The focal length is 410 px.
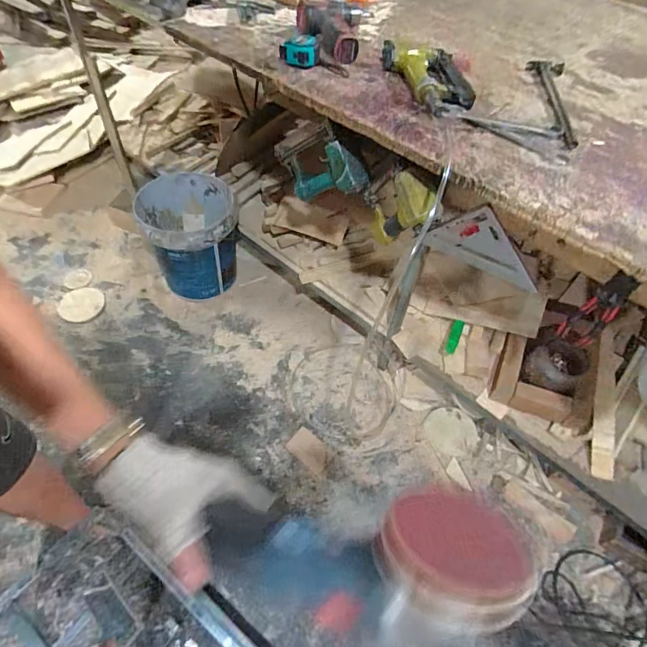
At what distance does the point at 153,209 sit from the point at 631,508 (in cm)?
148.6

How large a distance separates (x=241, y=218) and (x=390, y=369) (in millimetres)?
679

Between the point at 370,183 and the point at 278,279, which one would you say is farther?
the point at 278,279

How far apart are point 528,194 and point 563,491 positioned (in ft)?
2.857

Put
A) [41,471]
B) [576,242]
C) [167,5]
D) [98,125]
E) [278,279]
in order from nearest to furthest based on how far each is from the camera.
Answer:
[576,242] → [41,471] → [167,5] → [278,279] → [98,125]

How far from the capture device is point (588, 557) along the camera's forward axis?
992 millimetres

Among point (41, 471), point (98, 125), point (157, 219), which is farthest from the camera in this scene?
point (98, 125)

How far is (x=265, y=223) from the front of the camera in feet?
4.095

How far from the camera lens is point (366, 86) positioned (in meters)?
0.731

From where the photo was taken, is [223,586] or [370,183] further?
[223,586]

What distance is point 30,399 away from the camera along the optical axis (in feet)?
1.117

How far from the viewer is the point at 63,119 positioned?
1.680 meters

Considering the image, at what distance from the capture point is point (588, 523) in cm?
103.0

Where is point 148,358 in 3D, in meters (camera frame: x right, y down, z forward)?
(-0.527, 0.104, 1.220)

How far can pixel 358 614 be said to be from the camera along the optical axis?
2.956 ft

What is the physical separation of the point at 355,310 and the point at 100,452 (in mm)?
911

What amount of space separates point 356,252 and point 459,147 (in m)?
0.606

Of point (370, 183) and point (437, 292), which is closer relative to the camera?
point (370, 183)

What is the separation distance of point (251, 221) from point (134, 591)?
1033mm

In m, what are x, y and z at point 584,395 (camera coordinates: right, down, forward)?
(0.573, 0.157, 0.891)

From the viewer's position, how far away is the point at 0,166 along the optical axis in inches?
62.48

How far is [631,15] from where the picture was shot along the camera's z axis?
988mm

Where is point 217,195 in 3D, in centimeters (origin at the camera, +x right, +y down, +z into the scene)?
(-34.4, -41.5, 131.6)
